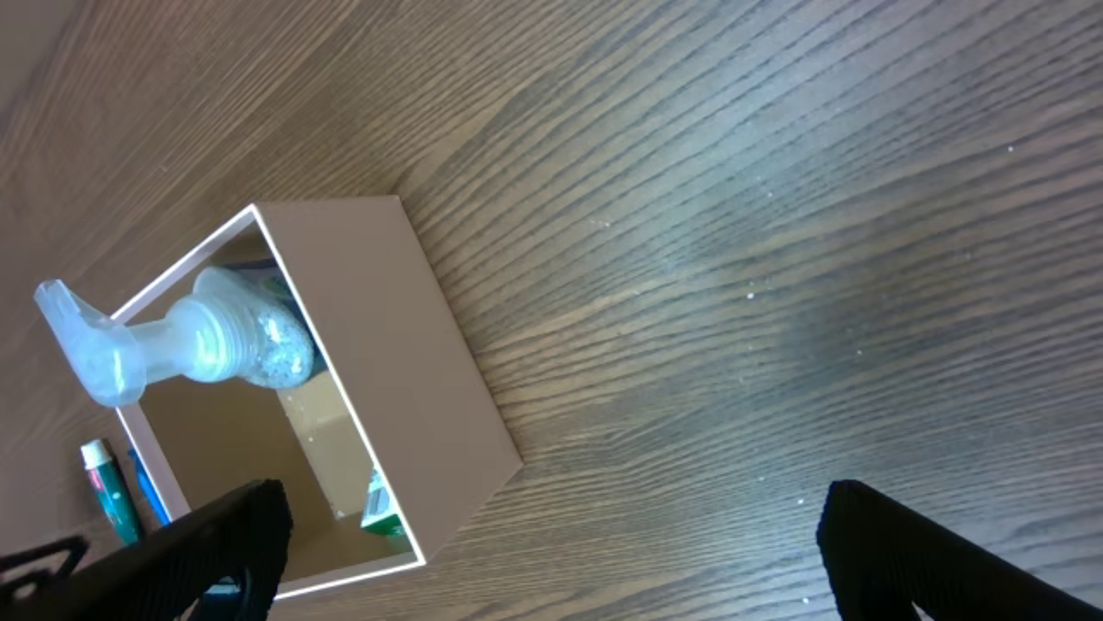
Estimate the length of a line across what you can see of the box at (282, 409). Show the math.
Actual size ≈ 21.5 cm
Edges: (148, 473), (457, 328)
Size in the image = sqrt((457 - 148)^2 + (473 - 328)^2) = 341 px
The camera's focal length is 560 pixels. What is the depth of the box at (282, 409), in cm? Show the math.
Depth = focal length * actual size / size in the image = 560 * 21.5 / 341 = 35.3 cm
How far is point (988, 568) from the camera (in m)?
0.062
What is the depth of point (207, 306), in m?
0.258
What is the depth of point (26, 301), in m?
0.570
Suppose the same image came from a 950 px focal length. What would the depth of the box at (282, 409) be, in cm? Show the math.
Depth = focal length * actual size / size in the image = 950 * 21.5 / 341 = 59.9 cm
